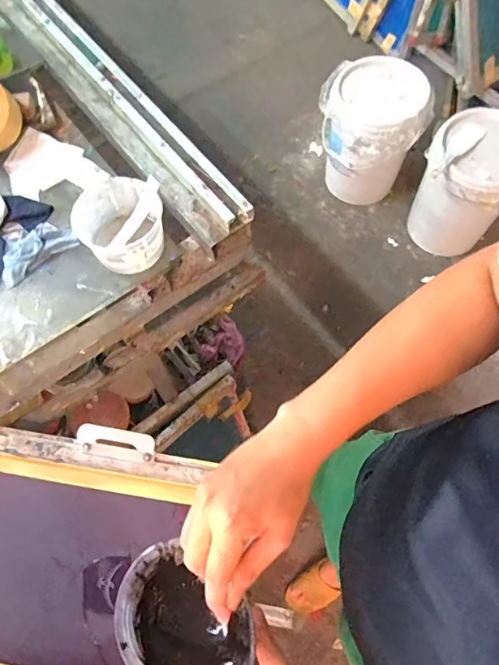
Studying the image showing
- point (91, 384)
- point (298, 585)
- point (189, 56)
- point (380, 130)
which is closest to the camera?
point (91, 384)

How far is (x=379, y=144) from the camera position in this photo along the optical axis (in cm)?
149.5

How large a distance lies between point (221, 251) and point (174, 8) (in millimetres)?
1915

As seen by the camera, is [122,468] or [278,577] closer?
[122,468]

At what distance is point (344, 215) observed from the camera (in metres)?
1.76

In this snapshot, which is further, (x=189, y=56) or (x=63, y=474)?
(x=189, y=56)

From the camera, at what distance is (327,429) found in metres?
0.37

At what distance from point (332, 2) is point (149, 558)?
235.1 centimetres

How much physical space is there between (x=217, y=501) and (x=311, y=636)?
1.06m

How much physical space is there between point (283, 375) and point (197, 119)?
1363mm

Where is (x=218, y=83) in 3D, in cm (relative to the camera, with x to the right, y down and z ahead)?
(-14.2, -107.8, 214.3)

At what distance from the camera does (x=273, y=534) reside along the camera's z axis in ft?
1.08

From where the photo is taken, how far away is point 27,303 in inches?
27.47

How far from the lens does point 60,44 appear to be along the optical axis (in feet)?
3.02

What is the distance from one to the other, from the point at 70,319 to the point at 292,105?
5.273ft

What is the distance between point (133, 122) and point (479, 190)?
3.379ft

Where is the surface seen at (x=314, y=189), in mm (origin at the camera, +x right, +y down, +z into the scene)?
(239, -524, 1803)

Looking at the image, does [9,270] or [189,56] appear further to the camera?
[189,56]

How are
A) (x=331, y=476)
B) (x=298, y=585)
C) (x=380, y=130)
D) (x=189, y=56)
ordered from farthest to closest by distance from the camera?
(x=189, y=56)
(x=380, y=130)
(x=298, y=585)
(x=331, y=476)

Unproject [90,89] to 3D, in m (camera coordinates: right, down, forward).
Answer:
(-0.292, -0.435, 0.879)

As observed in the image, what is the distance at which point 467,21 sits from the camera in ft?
4.93

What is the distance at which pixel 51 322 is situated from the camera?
68.8 cm

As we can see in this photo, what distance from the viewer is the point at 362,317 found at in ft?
5.20
